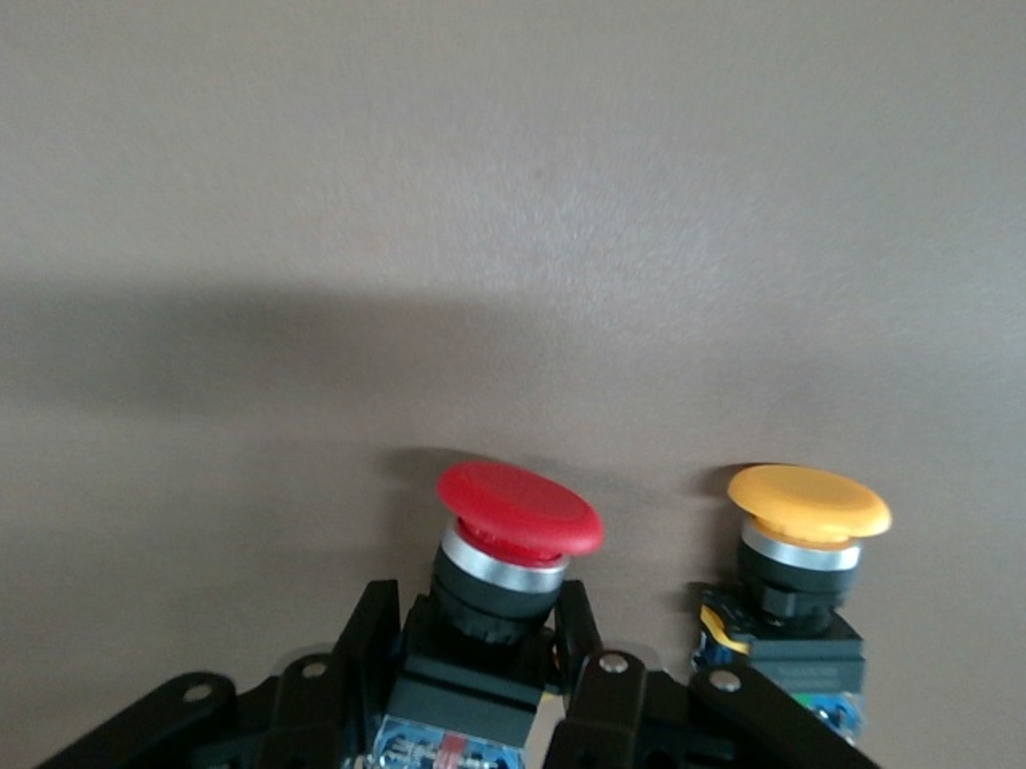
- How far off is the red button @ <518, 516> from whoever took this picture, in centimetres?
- about 12.5 cm
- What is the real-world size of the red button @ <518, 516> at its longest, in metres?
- about 0.036 m
